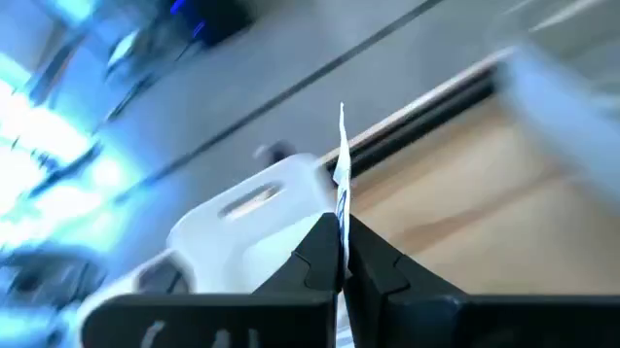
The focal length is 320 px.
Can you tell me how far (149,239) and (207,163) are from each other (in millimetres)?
526

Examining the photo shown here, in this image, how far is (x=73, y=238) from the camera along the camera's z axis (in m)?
2.039

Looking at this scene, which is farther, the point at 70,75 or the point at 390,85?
the point at 70,75

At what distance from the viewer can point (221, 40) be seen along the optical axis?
8.505 feet

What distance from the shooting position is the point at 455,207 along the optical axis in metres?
0.258

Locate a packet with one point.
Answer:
(341, 165)

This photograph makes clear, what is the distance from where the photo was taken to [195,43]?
267.4 centimetres

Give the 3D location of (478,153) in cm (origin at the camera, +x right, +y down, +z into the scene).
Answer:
(14.8, -1.8, 27.4)

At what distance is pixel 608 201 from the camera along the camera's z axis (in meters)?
0.212

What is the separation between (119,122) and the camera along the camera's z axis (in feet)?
8.676

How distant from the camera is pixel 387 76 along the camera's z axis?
1654mm

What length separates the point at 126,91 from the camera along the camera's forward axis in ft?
9.505

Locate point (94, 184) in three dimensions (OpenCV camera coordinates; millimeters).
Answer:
(-1567, 75, 2292)

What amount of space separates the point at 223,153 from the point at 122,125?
128.8 centimetres

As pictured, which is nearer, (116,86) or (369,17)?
(369,17)

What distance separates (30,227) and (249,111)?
1.922 meters

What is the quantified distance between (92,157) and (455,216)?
2.928 m

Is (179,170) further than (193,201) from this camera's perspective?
Yes
